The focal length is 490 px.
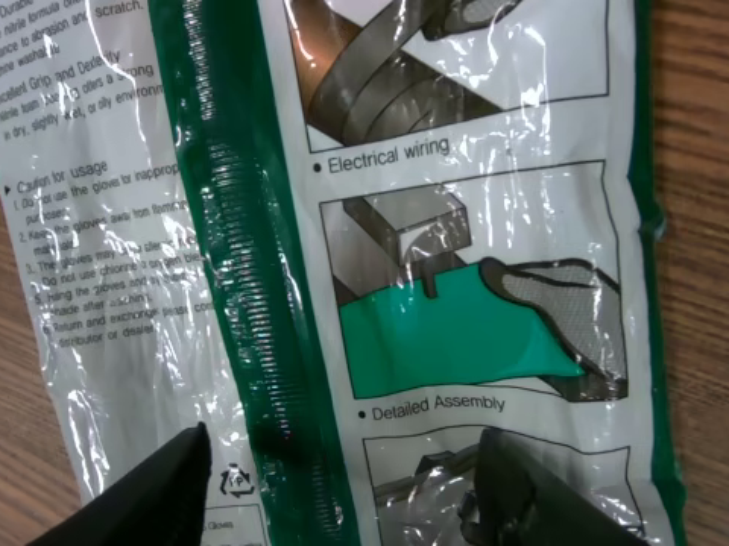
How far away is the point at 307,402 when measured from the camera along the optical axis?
0.322ft

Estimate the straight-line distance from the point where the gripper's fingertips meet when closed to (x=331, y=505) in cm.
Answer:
1.6

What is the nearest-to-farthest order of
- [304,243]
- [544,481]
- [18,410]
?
[544,481] < [304,243] < [18,410]

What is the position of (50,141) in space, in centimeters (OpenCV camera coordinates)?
(-6.5, -2.7, 9.8)

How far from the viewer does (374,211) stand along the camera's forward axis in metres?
0.088

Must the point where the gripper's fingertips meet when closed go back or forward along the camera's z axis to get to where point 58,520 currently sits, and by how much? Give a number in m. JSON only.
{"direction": "forward", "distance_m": 0.045}

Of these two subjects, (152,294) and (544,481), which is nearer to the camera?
(544,481)

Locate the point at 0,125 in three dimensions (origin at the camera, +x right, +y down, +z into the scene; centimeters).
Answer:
(-7.8, -3.2, 10.1)

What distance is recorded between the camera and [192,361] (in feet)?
0.336

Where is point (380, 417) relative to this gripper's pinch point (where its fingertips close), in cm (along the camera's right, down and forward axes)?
(0.7, -0.6, 0.1)

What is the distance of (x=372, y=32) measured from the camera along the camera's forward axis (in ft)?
0.268

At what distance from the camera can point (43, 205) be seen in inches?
4.00

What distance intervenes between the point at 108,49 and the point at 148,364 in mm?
65

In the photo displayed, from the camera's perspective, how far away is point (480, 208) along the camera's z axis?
83 millimetres

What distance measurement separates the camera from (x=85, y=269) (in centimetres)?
10.2

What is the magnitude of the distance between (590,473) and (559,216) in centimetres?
4.6

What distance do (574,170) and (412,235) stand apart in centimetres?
2.8

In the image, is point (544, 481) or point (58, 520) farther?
point (58, 520)

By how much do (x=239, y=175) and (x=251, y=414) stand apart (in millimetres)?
49

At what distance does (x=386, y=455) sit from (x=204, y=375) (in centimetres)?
4.1

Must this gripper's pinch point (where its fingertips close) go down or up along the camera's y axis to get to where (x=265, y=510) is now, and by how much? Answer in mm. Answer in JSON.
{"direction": "down", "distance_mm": 17}

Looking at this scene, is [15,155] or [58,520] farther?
[58,520]

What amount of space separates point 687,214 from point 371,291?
5.5 cm

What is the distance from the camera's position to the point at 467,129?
0.081 m

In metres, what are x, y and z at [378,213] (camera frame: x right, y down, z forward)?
(0.002, -0.011, 0.088)

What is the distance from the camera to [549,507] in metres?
0.065

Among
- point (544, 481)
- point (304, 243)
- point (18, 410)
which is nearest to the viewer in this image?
point (544, 481)
